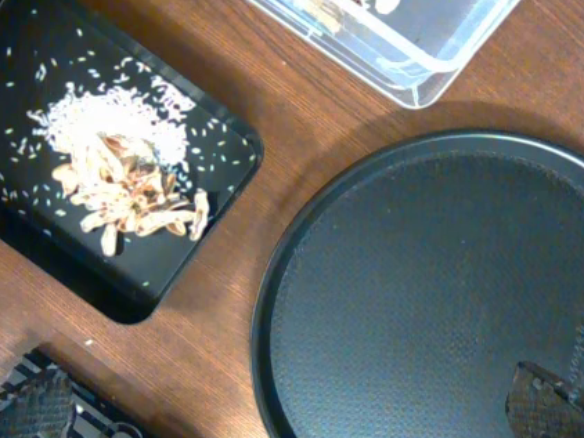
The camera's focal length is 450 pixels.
### How far does the hand have to reach forward to get level with the small black tray at (6, 28), in m? Just the number.
0.339

### How far left or right of the fingertips is the small black tray at (6, 28), in m? Just the number. Use signs: + is right.
-0.244

### To point directly at the small black tray at (6, 28), which way does the arm need to shift in the wrist camera view, upward or downward?
up

